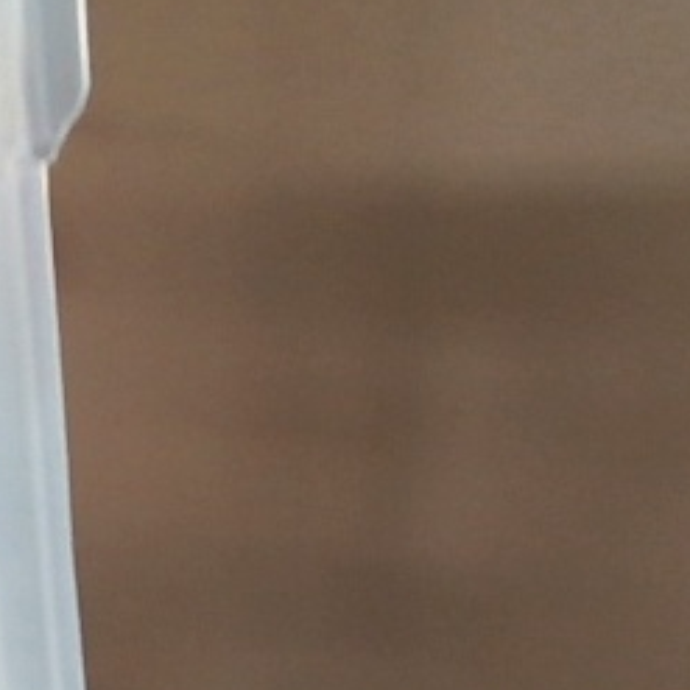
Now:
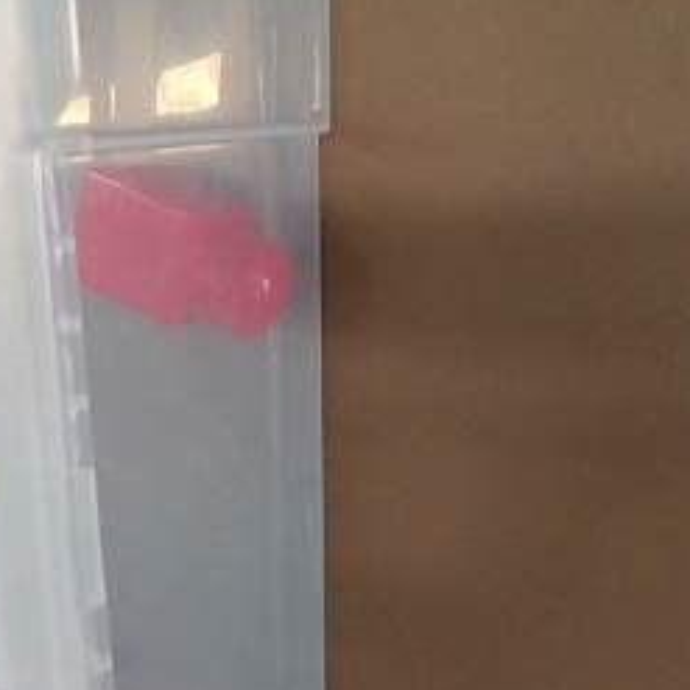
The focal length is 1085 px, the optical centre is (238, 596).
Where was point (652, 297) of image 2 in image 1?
[262, 258]
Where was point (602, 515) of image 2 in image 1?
[244, 450]
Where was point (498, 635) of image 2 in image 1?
[177, 561]
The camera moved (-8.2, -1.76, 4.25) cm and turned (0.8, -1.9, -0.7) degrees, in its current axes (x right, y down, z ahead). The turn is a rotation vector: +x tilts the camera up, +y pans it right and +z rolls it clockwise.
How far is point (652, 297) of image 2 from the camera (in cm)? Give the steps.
Match in image 1: (262, 258)
Lens distortion: small
Without the rotation = (262, 258) rotated by (-0.8, 1.9, 0.7) degrees = (302, 275)
Parallax in x = 302 - 652 = -350 px
Pixels from centre = 302 - 238 = 64 px
Depth = (focal length * move right - pixels from centre * move ahead) / parallax = (1085 * (-8.2) - 64 * 4.25) / (-350) = (-8897 - 272) / (-350) = -9169 / (-350) = 26.2 cm
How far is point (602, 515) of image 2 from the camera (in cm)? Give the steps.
Match in image 1: (244, 450)
Lens distortion: small
Without the rotation = (244, 450) rotated by (-0.8, 1.9, 0.7) degrees = (282, 466)
Parallax in x = 282 - 602 = -320 px
Pixels from centre = 282 - 238 = 44 px
Depth = (focal length * move right - pixels from centre * move ahead) / parallax = (1085 * (-8.2) - 44 * 4.25) / (-320) = (-8897 - 187) / (-320) = -9084 / (-320) = 28.4 cm
